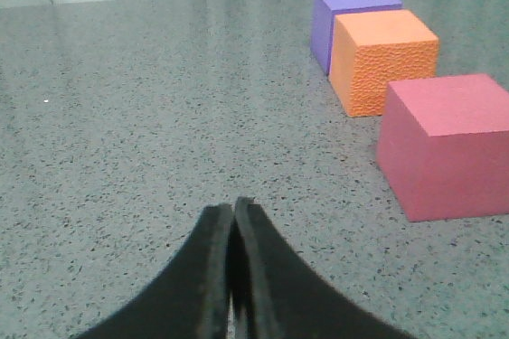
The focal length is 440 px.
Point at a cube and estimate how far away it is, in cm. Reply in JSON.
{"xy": [448, 145], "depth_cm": 22.1}
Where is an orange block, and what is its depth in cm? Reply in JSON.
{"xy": [384, 47], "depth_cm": 31.2}
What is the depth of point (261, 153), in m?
0.312
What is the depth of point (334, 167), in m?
0.294
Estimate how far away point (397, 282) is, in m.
0.218
